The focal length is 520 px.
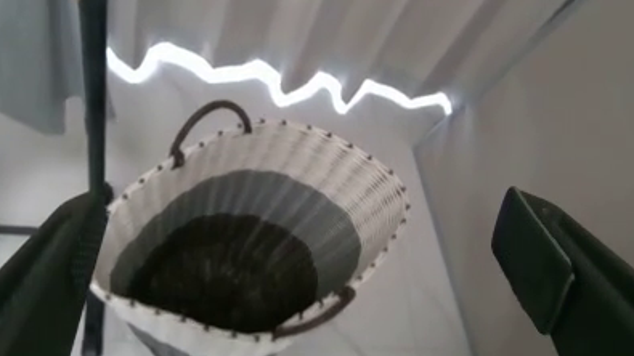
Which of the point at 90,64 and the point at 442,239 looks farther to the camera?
the point at 442,239

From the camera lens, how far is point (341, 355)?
3.796 ft

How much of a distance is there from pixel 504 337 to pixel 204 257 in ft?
2.330

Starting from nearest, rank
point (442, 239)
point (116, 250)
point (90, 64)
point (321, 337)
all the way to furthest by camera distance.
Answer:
point (90, 64) → point (116, 250) → point (321, 337) → point (442, 239)

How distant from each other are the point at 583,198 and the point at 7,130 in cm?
127.7

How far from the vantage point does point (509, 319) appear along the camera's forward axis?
1.209 meters

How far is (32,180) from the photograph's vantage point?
1.109 meters

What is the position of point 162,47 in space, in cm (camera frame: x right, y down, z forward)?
(-41.6, -35.0, 138.5)

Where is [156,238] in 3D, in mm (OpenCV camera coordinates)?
(-300, 112, 936)

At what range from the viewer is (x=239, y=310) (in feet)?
3.661

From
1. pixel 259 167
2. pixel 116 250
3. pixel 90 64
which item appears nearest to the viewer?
pixel 90 64

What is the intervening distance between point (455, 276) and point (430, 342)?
0.637ft

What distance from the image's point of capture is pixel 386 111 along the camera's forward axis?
1.607 metres

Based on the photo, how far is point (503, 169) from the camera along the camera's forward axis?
1.316 meters

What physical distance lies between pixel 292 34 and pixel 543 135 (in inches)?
25.81

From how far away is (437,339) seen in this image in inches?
49.95

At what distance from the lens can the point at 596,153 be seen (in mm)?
1128

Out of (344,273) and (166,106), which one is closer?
(344,273)

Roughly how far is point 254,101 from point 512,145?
2.212 ft

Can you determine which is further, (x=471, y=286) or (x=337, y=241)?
(x=471, y=286)

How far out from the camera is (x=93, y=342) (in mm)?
956

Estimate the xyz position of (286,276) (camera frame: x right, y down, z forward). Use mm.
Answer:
(-70, 219, 1135)

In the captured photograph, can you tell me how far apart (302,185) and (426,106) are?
80.8 centimetres
